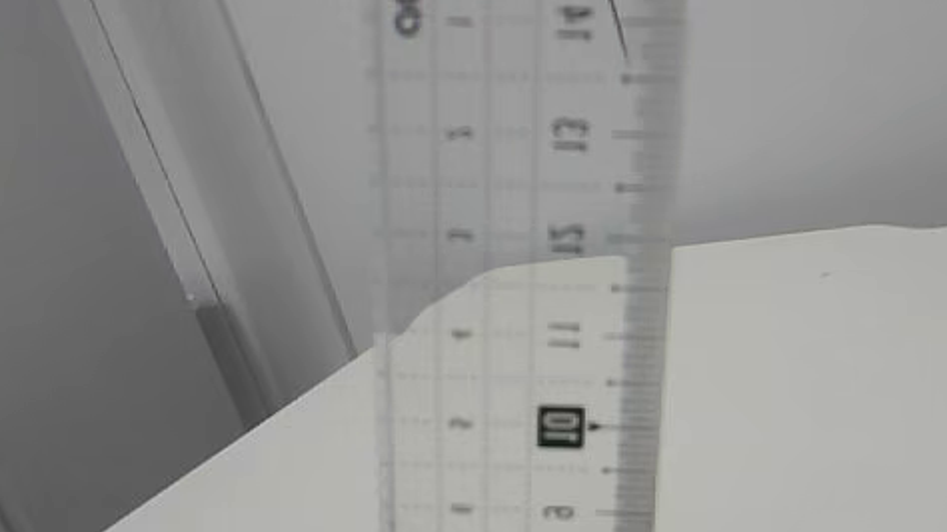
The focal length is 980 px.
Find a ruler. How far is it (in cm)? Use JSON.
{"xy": [530, 47], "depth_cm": 9.4}
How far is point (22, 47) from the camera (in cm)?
113.4
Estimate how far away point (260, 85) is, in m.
1.14
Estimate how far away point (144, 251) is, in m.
1.29
